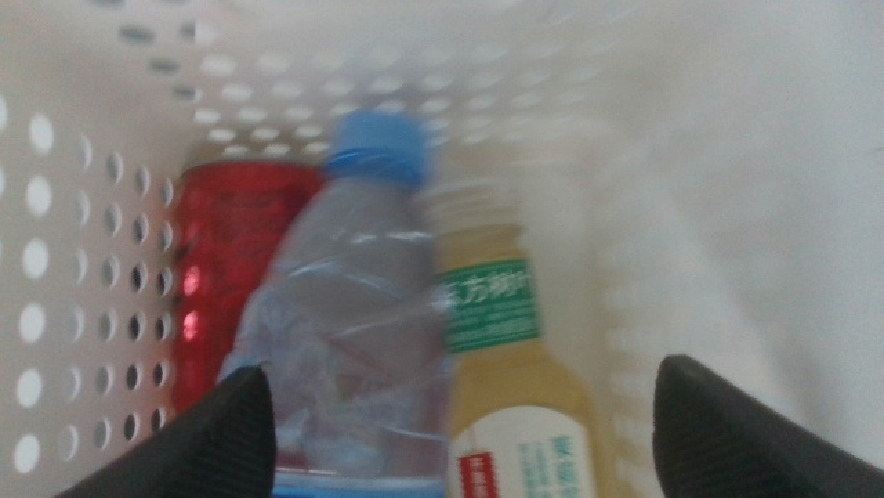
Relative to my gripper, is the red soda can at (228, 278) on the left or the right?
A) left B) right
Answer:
A
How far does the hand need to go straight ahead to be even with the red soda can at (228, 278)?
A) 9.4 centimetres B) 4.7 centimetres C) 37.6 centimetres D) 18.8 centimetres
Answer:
A
